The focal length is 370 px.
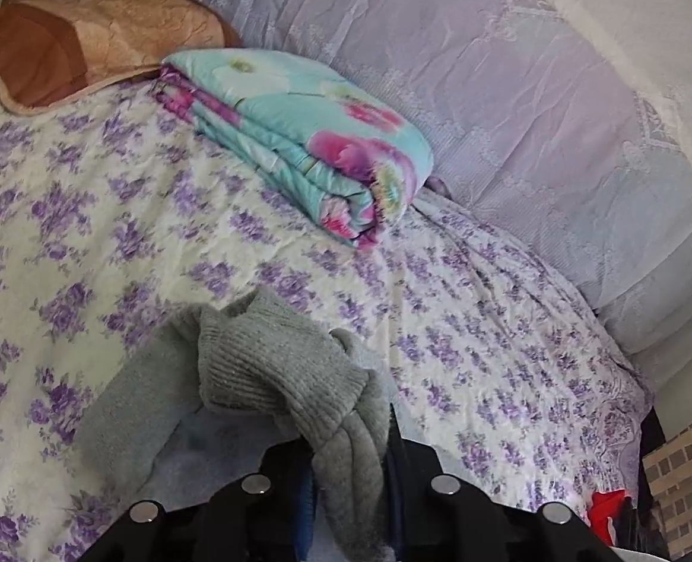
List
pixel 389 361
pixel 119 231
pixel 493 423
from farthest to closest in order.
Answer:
pixel 493 423 → pixel 389 361 → pixel 119 231

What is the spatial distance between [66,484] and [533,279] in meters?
0.892

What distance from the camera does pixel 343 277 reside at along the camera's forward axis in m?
0.449

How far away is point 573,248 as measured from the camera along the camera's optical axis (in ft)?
2.538

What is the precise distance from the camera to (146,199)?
1.071 feet

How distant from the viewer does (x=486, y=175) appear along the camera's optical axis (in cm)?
80.5

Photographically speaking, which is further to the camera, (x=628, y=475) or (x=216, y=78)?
(x=628, y=475)

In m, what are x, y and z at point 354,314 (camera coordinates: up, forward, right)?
(-0.038, 0.422, 0.010)

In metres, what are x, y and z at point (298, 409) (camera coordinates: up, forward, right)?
(-0.033, 0.091, -0.012)

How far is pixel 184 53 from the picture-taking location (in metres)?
0.463

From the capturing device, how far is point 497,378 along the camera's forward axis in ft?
1.898

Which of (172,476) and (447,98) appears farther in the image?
(447,98)

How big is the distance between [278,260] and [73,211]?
8.89 inches

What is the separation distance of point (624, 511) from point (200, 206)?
0.894 m

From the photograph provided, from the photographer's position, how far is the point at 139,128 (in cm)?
38.5

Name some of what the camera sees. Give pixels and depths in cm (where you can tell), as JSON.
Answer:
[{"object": "brown pillow", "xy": [79, 48]}, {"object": "grey pants", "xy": [286, 374], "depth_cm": 9.3}, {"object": "bed", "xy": [25, 244]}, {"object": "folded floral quilt", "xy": [304, 137], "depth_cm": 47.0}]

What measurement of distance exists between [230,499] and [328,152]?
0.462m

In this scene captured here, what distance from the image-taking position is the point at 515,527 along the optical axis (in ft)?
0.194
